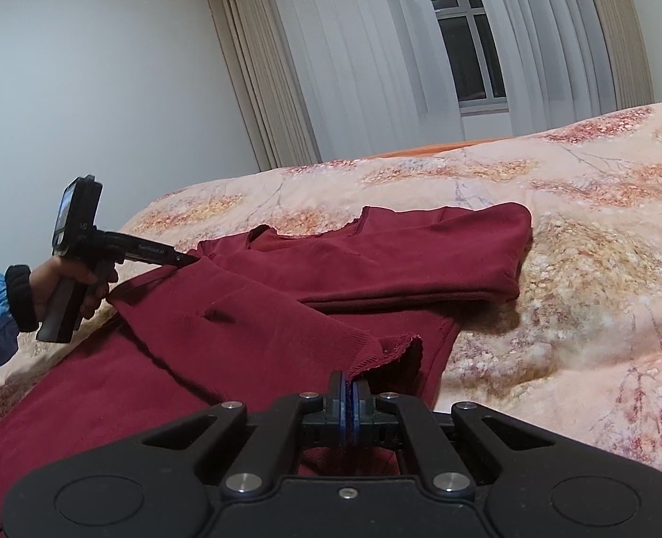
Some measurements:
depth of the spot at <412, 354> around 6.6 in
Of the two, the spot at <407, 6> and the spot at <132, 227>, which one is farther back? the spot at <407, 6>
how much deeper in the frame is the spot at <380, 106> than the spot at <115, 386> around 85.3 in
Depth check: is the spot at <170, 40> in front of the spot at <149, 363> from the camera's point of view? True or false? false
